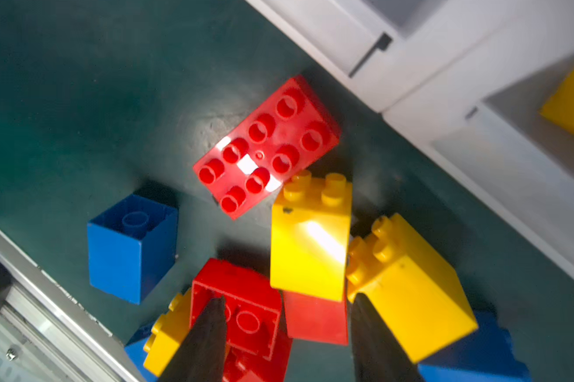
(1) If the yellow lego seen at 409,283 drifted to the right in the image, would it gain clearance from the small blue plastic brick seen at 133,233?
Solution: Yes.
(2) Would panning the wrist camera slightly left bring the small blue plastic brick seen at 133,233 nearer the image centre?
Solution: Yes.
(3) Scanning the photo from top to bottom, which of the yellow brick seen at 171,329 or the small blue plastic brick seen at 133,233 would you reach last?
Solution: The yellow brick.
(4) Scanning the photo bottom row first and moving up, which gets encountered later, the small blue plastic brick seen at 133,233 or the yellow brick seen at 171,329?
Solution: The small blue plastic brick.
